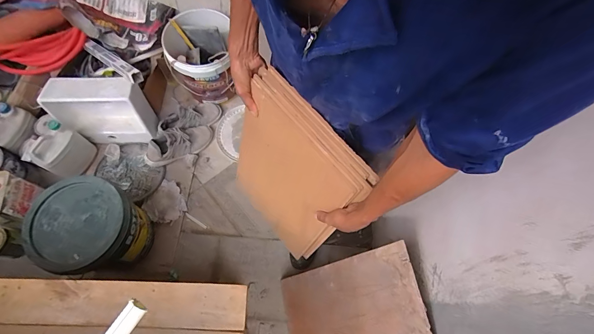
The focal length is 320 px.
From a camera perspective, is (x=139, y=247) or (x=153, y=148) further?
(x=153, y=148)

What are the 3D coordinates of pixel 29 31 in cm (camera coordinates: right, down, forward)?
(-111.2, -56.3, 134.3)

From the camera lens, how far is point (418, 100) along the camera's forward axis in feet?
0.99

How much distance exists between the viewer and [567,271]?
1.239 feet

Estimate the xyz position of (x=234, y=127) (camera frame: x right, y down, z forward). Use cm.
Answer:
(-29.2, -18.4, 151.8)

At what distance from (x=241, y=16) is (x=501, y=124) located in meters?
0.45

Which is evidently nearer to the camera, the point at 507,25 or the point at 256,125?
the point at 507,25

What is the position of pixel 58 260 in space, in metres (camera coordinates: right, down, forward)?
(-0.710, 0.278, 0.962)

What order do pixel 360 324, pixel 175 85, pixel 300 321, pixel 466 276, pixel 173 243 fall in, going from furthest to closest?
pixel 175 85, pixel 173 243, pixel 300 321, pixel 360 324, pixel 466 276

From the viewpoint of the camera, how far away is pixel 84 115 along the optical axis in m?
1.34

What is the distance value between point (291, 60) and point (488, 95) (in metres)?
0.19

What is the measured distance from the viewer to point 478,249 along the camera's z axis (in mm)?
565

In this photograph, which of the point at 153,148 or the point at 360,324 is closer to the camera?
the point at 360,324

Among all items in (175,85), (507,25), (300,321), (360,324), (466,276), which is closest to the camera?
(507,25)

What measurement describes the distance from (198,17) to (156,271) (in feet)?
3.38

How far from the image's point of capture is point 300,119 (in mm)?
595

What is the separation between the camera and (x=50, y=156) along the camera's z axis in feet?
4.01

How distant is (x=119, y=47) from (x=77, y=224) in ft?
2.46

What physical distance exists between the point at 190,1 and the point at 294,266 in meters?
1.20

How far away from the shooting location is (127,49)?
1.35 m

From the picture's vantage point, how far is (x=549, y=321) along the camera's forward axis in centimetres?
40.1

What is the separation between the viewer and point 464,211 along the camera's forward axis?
0.63 metres

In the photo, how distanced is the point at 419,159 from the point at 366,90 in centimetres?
11.4
